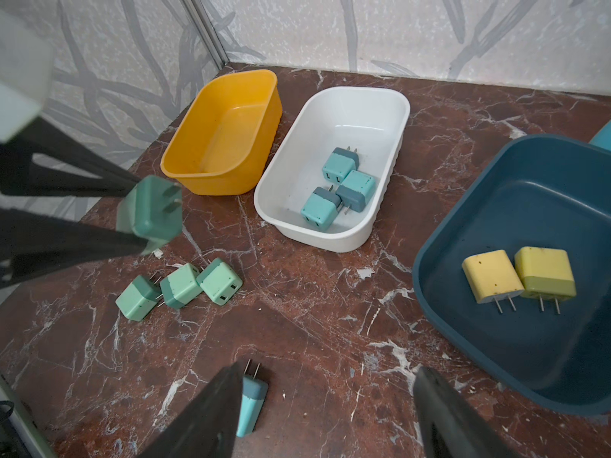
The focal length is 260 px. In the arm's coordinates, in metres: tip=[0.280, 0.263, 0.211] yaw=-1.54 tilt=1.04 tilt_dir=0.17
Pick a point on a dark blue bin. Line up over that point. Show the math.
Dark blue bin: pixel (562, 194)
Spot straight below the gripper: (374, 394)
Gap right in the image ≈ 0.244 m
Gap up in the image ≈ 0.193 m
Image right, in the arm's axes = (cos(yaw), sin(yaw)) = (cos(-1.54), sin(-1.54)) = (0.031, -1.000)
Image up, in the arm's axes = (-sin(yaw), cos(yaw)) = (1.000, 0.031)
Move = gap right × image right + gap up × image up = 0.244 × (0.031, -1.000) + 0.193 × (1.000, 0.031) = (0.201, -0.238) m
Target = tip + move = (0.280, 0.263) + (0.201, -0.238) = (0.481, 0.025) m
Distance to move = √(0.201² + (-0.238)²) = 0.312 m
Lined up to begin with (within 0.02 m)? 0.312 ≥ 0.02, so no
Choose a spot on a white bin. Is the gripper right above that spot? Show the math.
White bin: pixel (359, 118)
Spot straight below the gripper: (374, 394)
Gap right in the image ≈ 0.012 m (measured in the arm's xy plane; from this camera angle, the point appears left of the landing spot)
Gap up in the image ≈ 0.374 m
Image right, in the arm's axes = (cos(yaw), sin(yaw)) = (cos(-1.54), sin(-1.54)) = (0.031, -1.000)
Image up, in the arm's axes = (-sin(yaw), cos(yaw)) = (1.000, 0.031)
Move = gap right × image right + gap up × image up = 0.012 × (0.031, -1.000) + 0.374 × (1.000, 0.031) = (0.374, 0.000) m
Target = tip + move = (0.280, 0.263) + (0.374, 0.000) = (0.654, 0.263) m
Distance to move = √(0.374² + 0.000²) = 0.374 m
Lined up (within 0.02 m)? 0.374 ≥ 0.02, so no
